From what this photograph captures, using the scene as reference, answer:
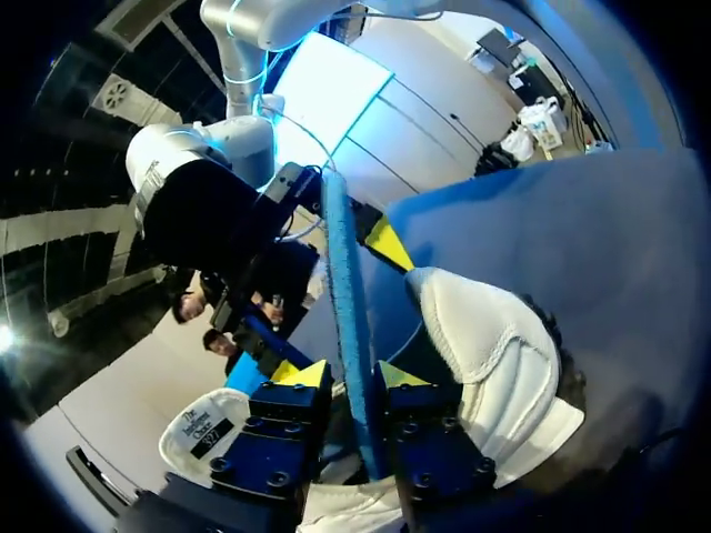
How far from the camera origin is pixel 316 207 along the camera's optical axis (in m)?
0.15

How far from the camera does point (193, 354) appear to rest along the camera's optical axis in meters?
2.02

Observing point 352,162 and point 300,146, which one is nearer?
point 300,146

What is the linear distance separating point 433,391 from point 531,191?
267 mm

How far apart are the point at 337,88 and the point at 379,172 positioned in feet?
2.98

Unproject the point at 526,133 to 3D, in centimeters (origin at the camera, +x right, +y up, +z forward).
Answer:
(149.9, 120.2, 136.1)

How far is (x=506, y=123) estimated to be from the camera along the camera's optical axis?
5.672 feet

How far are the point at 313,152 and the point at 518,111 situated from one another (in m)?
2.26

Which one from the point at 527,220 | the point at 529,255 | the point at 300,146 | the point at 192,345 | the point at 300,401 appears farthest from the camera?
the point at 192,345

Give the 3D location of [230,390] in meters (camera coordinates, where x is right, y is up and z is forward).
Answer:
(-0.073, -0.070, 0.113)

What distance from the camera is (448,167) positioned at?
76.75 inches

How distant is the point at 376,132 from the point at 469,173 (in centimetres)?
98.9

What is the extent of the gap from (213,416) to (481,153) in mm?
2574

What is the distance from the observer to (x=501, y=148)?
5.218 ft

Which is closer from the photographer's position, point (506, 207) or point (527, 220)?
point (527, 220)

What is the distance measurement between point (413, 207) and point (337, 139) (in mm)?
1145

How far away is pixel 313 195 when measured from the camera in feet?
0.50

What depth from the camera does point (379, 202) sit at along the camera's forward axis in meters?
2.08

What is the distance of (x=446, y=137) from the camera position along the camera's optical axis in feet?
6.06

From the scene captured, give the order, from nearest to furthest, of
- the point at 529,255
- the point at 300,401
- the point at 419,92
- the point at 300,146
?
the point at 300,401
the point at 529,255
the point at 300,146
the point at 419,92

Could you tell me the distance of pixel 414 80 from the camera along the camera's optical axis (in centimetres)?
164.3

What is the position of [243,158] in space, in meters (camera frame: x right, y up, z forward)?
(-0.141, 0.146, 0.252)

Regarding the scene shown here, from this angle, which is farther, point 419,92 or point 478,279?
point 419,92
